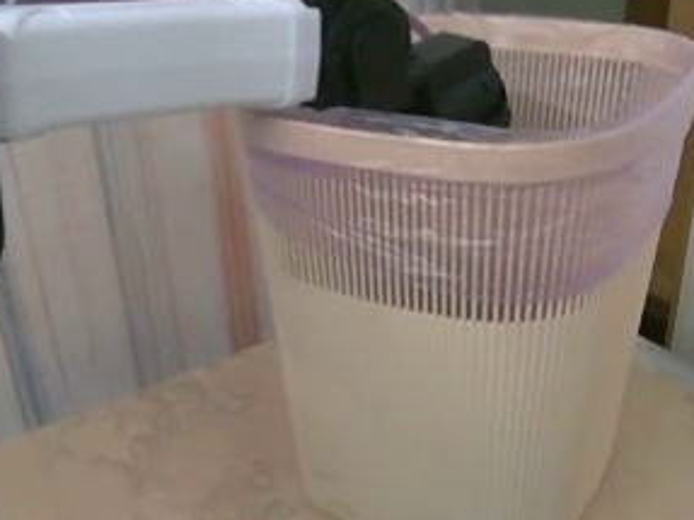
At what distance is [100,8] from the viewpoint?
43.8cm

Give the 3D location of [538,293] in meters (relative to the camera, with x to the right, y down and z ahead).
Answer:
(0.101, 0.019, 0.520)

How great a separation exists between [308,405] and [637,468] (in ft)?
0.851

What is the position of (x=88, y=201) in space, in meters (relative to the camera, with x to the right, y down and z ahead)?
(-0.227, -0.050, 0.828)

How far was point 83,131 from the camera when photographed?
0.804 meters

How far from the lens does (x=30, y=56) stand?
16.26 inches

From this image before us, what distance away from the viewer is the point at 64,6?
434mm

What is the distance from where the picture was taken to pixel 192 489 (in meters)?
0.709

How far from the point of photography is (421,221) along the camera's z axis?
1.657 feet

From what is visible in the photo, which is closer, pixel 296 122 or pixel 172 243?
pixel 296 122

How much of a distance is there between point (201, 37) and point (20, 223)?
40.3 cm

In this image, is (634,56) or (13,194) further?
(13,194)

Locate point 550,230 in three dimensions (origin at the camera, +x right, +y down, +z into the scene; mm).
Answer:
(102, -14, 498)

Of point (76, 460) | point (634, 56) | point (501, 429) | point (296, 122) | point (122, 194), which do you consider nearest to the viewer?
point (296, 122)

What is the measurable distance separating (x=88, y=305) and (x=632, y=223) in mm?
512

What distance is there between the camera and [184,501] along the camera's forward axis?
69.5 cm

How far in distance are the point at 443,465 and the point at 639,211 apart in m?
0.189

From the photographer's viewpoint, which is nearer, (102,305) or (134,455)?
(134,455)

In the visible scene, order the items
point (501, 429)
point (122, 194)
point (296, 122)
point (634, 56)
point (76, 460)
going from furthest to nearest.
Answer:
point (122, 194) > point (76, 460) > point (634, 56) > point (501, 429) > point (296, 122)

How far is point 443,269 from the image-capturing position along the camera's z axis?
51.6 cm

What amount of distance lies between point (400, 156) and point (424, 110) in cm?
10.2

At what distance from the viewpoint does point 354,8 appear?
0.505m

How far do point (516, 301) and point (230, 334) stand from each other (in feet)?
1.611
